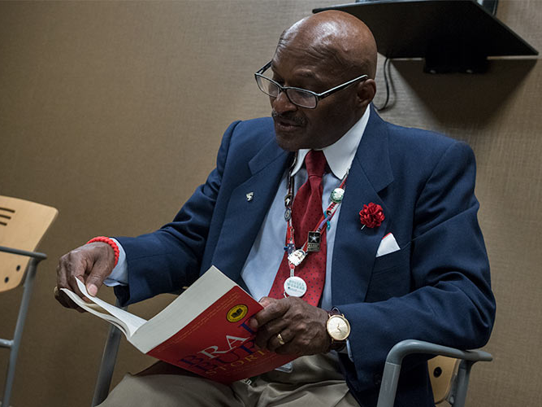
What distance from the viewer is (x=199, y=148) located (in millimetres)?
2784

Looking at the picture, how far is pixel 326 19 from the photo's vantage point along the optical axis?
5.13 feet

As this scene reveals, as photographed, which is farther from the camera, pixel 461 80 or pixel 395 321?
pixel 461 80

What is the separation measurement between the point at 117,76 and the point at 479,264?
2159 millimetres

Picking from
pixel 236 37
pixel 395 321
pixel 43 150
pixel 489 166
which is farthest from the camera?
pixel 43 150

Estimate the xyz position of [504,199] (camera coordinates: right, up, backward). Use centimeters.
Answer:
(71, 1, -205)

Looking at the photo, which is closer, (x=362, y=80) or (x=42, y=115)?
(x=362, y=80)

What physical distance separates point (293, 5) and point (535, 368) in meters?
1.54

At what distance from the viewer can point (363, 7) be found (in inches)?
76.0

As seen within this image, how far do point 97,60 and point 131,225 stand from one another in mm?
839

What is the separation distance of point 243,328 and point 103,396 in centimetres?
61

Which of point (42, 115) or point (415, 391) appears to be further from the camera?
point (42, 115)

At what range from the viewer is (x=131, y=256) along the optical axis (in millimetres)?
1575

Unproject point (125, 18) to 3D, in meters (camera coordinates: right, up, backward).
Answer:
(-0.67, 0.86, -3.12)

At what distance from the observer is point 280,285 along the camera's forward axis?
1.57 m

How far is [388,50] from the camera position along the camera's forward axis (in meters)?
2.21

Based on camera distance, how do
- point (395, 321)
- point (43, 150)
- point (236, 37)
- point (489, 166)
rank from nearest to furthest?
point (395, 321) → point (489, 166) → point (236, 37) → point (43, 150)

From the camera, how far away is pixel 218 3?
2812 millimetres

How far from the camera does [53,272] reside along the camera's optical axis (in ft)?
10.5

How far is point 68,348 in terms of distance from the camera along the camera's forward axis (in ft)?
10.1

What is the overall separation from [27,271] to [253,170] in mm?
1149

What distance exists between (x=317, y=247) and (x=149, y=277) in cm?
41

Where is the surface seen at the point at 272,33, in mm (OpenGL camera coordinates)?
(6, 660, -2623)
